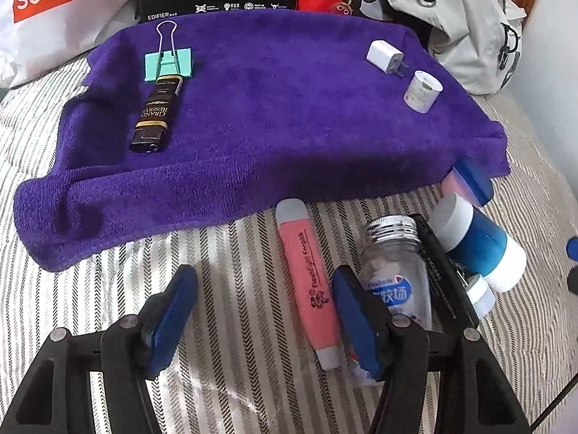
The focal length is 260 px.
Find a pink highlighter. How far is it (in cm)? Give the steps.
Position in the image: (310, 281)
Opposite edges: (293, 288), (328, 280)
Apparent size = √((328 − 293)² + (288 − 280)²) = 36 px
Physical size ≈ 1.7 cm
Distance = focal length × physical size / apparent size = 260 × 1.7 / 36 = 12.3 cm
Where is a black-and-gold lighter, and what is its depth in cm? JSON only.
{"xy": [154, 116], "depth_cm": 15.8}
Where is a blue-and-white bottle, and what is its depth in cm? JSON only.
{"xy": [478, 243], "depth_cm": 11.1}
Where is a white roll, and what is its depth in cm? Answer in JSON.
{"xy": [421, 91], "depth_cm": 18.6}
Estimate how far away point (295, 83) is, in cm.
20.1
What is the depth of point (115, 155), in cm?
14.4
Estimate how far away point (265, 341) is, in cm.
11.0
